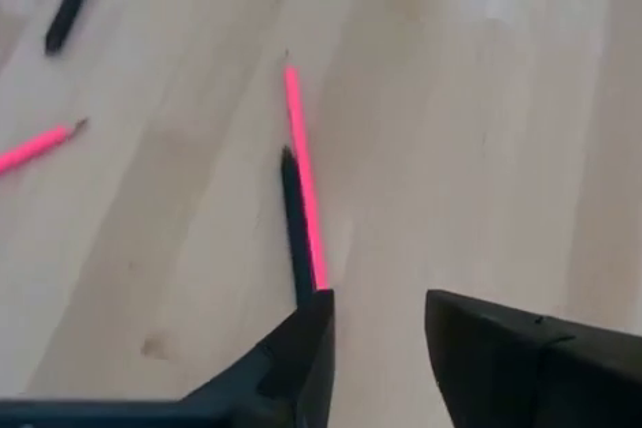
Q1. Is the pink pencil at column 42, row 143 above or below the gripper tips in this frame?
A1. Above

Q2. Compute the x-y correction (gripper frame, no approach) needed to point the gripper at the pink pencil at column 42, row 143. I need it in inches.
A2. 7.3 left, then 0.8 up

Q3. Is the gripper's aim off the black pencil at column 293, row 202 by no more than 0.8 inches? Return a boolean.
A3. False

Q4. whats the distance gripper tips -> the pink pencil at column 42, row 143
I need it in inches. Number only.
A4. 9.8

